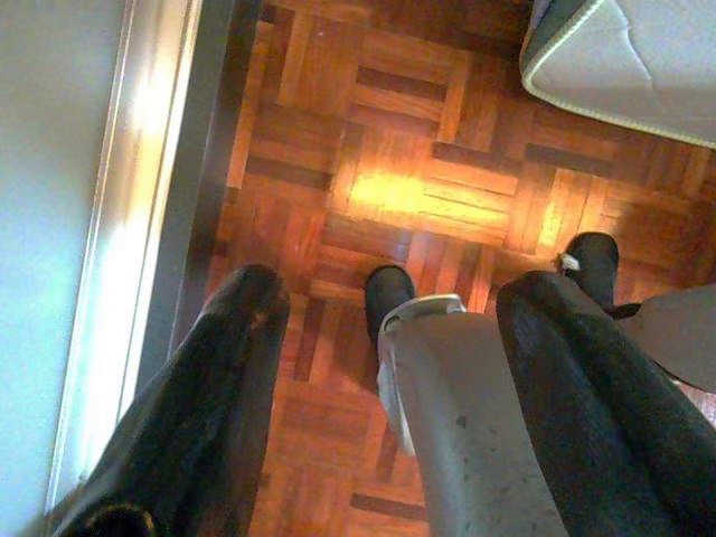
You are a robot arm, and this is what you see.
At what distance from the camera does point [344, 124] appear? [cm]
59.7 cm.
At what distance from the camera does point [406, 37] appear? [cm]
58.7 cm.
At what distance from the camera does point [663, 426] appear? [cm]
5.8 cm.
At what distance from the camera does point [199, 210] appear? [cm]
54.4 cm.
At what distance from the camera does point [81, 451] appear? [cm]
51.1 cm.
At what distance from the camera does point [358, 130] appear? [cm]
59.9 cm.
